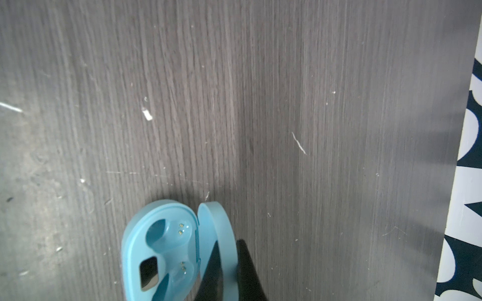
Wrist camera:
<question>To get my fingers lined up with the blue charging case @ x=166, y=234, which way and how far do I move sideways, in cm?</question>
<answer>left by 4.0</answer>
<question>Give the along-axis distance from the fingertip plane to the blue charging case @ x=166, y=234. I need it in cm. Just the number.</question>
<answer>0.6</answer>
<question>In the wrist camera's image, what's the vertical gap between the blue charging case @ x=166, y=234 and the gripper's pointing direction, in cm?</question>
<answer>up by 0.2</answer>
